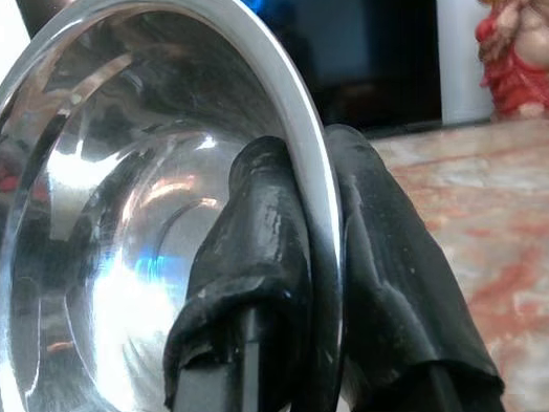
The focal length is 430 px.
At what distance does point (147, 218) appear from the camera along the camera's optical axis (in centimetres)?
14.6

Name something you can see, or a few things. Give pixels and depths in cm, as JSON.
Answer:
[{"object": "bowl", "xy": [112, 203], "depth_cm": 15.0}]

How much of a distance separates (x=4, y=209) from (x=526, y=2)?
125.2 cm

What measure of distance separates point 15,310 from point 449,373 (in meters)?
0.146

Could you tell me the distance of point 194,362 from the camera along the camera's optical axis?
0.066 meters

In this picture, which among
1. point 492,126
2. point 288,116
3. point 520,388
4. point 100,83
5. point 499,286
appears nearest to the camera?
point 288,116

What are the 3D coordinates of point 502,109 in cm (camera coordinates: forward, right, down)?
(115.3, 64.2, -27.2)

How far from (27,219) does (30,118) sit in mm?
36

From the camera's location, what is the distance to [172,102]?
0.431ft

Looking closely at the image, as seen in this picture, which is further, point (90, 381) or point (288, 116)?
point (90, 381)

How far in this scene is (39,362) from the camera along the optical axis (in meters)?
0.146

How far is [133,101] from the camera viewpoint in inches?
5.37

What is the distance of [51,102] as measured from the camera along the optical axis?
0.139m

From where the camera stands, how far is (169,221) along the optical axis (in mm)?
142

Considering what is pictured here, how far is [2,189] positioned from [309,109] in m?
0.127

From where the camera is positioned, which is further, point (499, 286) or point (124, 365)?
point (499, 286)

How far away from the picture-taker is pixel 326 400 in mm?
67

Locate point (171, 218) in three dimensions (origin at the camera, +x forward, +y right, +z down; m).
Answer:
(0.141, -0.034, 0.004)
